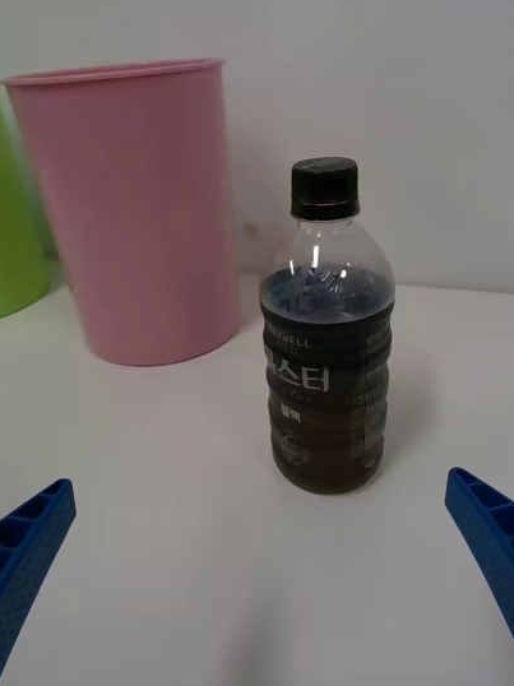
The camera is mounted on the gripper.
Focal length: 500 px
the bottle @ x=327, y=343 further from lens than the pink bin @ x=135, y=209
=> No
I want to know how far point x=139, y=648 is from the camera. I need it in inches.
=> Around 8.8 in
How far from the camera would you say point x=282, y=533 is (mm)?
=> Around 272 mm
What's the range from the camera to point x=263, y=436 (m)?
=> Around 0.339 m
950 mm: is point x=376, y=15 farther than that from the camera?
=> No
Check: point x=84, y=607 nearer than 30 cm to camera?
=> Yes
